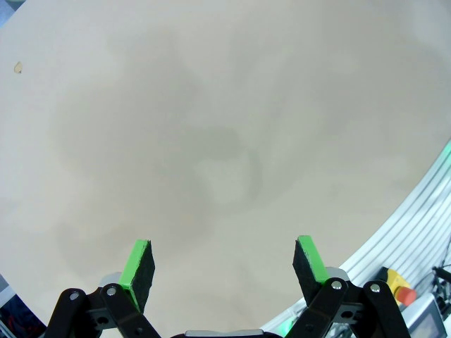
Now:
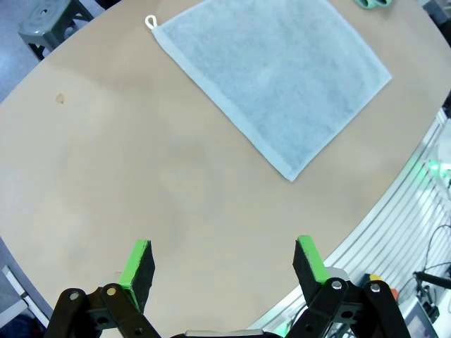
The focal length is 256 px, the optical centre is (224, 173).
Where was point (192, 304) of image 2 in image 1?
[178, 313]
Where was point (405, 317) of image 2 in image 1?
[418, 315]
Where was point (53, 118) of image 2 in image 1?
[11, 92]
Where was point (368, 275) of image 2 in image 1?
[385, 269]
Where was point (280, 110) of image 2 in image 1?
[295, 69]
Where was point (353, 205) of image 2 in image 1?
[382, 198]
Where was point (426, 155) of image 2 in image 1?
out of view
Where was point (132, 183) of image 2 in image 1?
[98, 168]
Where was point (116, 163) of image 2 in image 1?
[79, 142]
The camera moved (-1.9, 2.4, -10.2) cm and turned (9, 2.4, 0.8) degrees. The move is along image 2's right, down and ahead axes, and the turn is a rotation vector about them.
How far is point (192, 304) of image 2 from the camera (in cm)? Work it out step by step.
In image 1: (178, 313)
Lens distortion: too large to triangulate
Depth by eye ~ 36.6 cm
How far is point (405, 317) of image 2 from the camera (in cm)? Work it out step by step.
In image 1: (418, 315)
Lens distortion: too large to triangulate
Depth by eye ~ 50.4 cm
